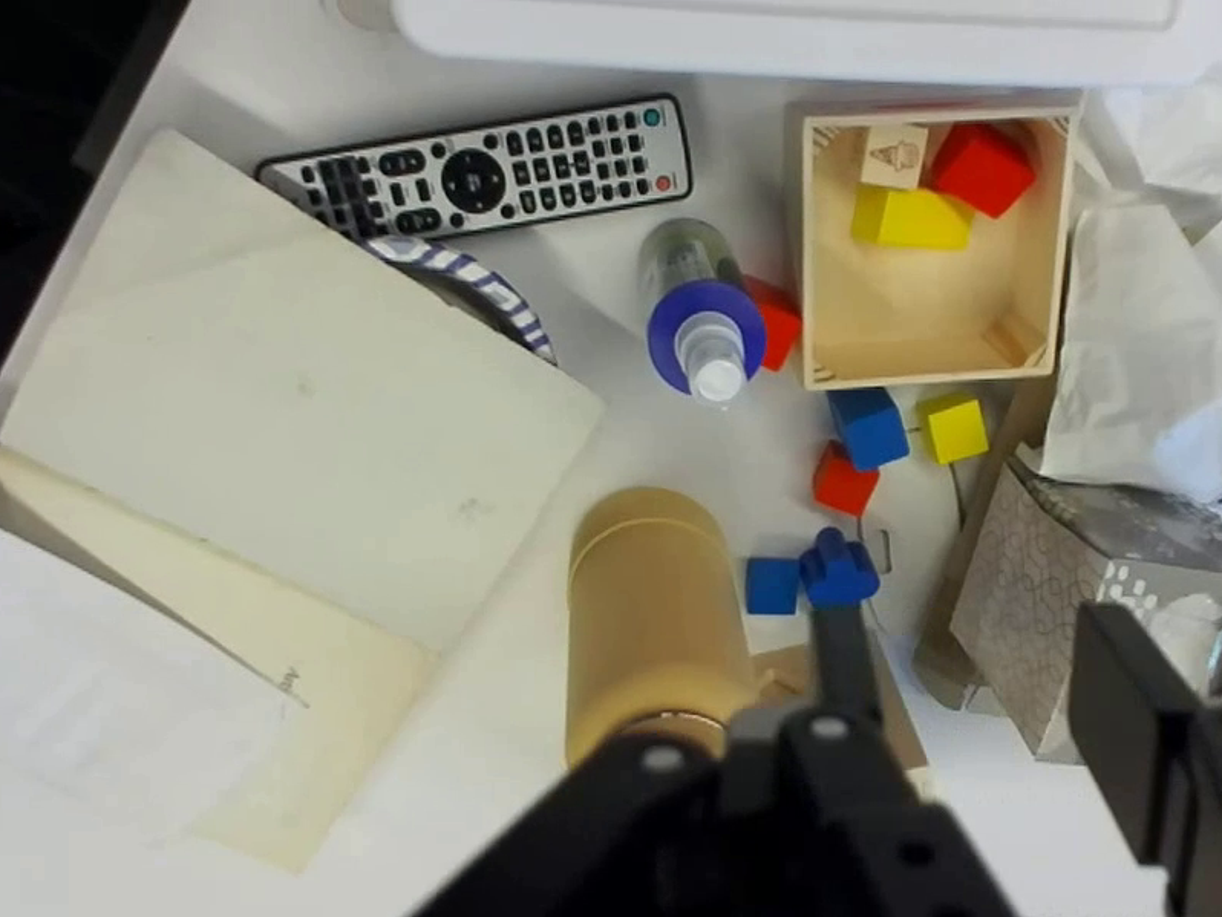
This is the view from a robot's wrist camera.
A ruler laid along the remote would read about 0.188 meters.
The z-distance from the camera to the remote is 0.550 meters.
